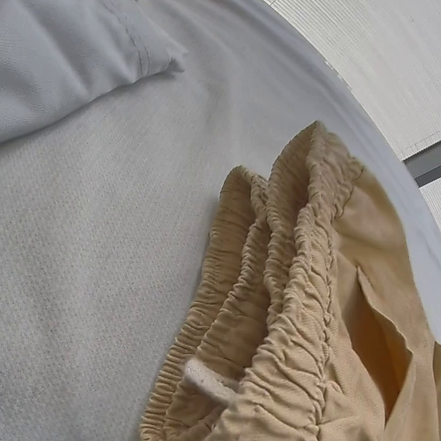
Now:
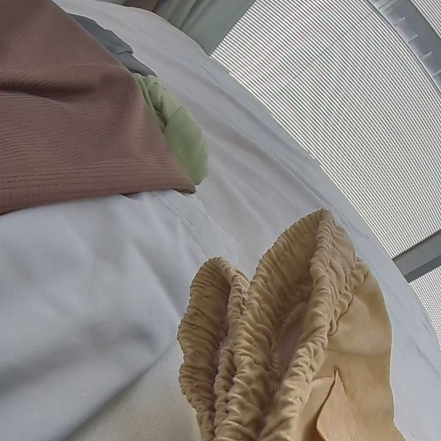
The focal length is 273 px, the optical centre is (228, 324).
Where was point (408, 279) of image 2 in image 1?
[414, 184]
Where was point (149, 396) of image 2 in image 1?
[20, 160]
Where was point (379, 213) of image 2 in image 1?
[384, 110]
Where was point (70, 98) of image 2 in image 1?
out of view
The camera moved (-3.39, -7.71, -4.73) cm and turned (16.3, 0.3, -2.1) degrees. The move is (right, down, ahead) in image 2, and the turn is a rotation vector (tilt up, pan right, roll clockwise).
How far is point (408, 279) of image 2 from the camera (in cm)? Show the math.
Same point in image 1: (414, 184)
Lens distortion: too large to triangulate
Estimated depth ~ 125.8 cm
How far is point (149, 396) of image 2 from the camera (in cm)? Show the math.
Same point in image 1: (20, 160)
Lens distortion: too large to triangulate
Estimated depth ~ 13.7 cm
